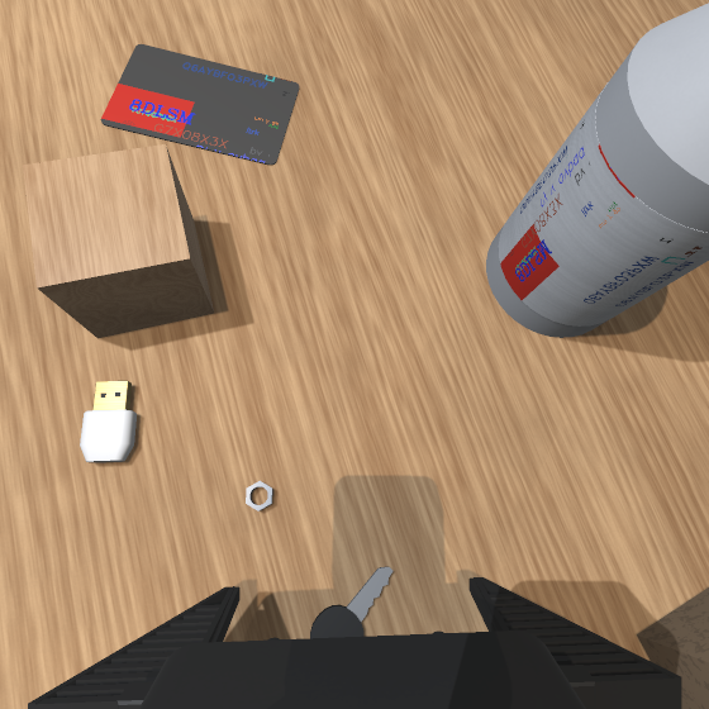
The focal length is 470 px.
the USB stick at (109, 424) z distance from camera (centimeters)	17.6
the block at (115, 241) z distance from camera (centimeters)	15.7
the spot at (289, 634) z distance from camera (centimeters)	16.9
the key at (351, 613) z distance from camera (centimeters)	17.1
